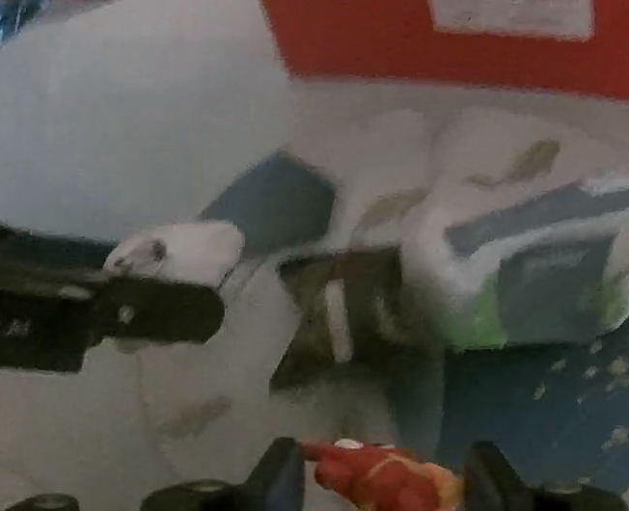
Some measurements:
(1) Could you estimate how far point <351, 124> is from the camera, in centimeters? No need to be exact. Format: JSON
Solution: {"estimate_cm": 38}
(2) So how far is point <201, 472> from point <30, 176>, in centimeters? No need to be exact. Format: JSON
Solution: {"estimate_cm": 26}
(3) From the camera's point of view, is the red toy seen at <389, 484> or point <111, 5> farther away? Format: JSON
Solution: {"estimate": "point <111, 5>"}
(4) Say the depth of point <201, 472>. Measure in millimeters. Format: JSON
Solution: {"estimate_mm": 271}
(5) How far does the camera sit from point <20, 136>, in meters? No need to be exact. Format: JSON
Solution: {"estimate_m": 0.48}
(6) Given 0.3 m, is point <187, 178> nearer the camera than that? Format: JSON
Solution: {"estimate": false}
